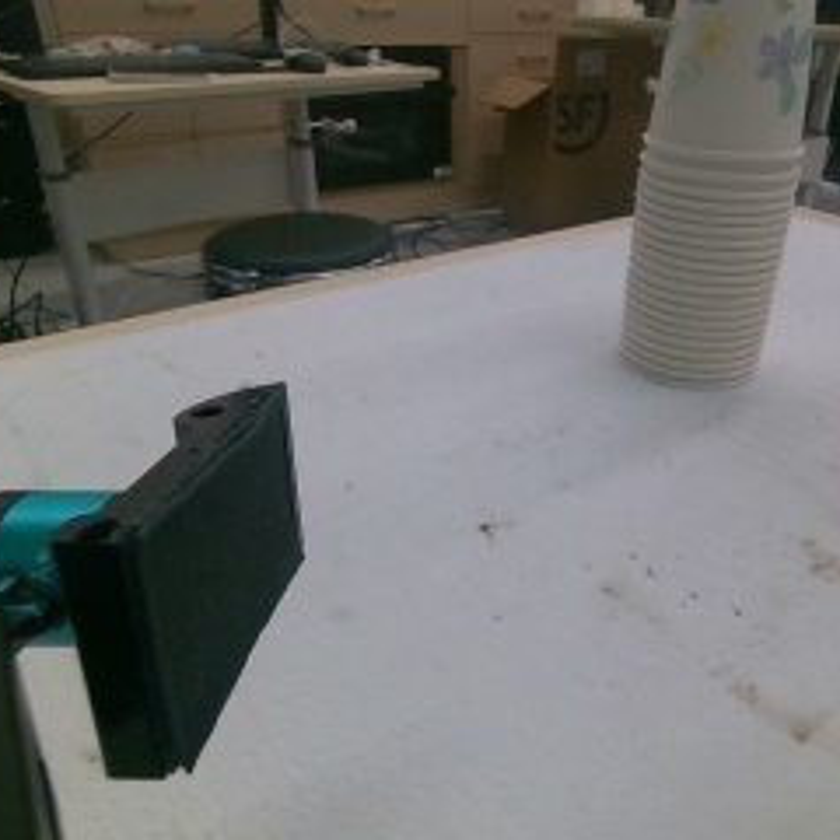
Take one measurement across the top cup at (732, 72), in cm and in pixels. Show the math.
Real span ≈ 6.1 cm
Edges: (661, 66), (808, 79)
Apparent span = √((808 − 661)² + (79 − 66)²) = 148 px
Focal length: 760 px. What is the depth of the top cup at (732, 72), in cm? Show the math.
Distance = focal length × real span ÷ apparent span = 760 × 6.1 ÷ 148 = 31.3 cm
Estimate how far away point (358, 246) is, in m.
1.22
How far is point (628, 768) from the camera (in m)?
0.19
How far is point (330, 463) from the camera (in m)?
0.30
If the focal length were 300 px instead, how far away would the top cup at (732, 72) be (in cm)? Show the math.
Distance = focal length × real span ÷ apparent span = 300 × 6.1 ÷ 148 = 12.4 cm
